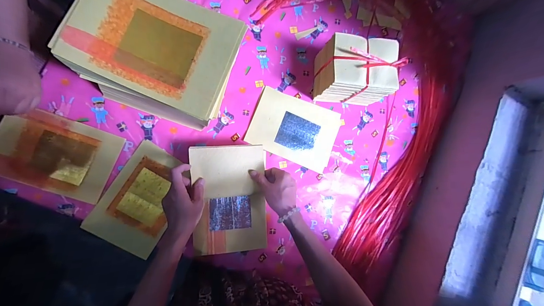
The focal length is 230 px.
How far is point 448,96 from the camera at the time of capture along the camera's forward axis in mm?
699

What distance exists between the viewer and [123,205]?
51.8 cm

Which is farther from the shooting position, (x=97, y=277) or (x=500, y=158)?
(x=97, y=277)

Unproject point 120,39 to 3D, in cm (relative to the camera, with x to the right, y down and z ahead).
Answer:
(-22.6, -16.9, 34.1)

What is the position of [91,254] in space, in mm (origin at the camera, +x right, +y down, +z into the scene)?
(-964, 542, 1221)

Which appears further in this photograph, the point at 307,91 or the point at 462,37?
the point at 462,37

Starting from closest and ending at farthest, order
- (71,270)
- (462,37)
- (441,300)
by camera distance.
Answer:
(441,300) → (462,37) → (71,270)

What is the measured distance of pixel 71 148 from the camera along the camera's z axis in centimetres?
49.4

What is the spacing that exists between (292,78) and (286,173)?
0.280 metres

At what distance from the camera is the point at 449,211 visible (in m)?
0.577

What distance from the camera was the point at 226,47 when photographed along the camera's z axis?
0.351 metres

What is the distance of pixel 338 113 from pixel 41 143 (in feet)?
2.288

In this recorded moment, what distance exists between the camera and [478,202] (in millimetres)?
546

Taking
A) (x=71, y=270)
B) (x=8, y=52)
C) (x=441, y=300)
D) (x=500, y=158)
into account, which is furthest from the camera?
(x=71, y=270)

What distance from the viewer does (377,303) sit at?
58.4cm

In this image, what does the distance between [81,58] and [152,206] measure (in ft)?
1.088

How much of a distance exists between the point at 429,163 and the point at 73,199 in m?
0.929

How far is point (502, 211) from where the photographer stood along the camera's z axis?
0.543m

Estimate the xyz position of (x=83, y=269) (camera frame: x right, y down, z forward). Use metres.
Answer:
(-0.973, 0.601, 1.180)

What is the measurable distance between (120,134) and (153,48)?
273 mm

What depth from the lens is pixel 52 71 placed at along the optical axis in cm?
50.3

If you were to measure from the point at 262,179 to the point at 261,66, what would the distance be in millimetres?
308

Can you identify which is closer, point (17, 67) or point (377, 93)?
point (17, 67)
